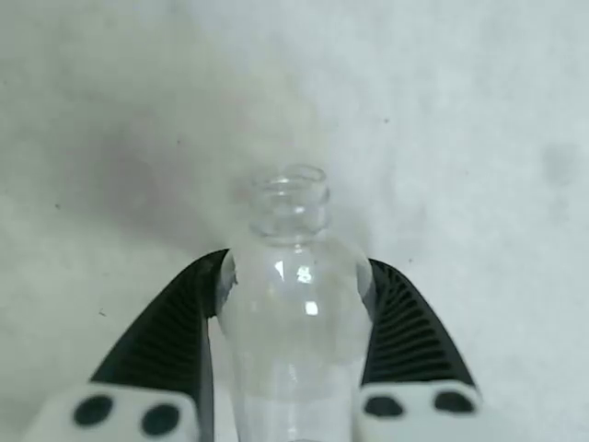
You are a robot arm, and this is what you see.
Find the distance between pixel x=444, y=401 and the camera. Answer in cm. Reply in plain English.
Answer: It's 7.8cm away.
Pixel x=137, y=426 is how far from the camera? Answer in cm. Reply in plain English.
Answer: The depth is 7.0cm.
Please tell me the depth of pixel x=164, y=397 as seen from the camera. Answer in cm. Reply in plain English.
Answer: Its depth is about 7.7cm.
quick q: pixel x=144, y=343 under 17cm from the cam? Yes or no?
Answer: Yes.
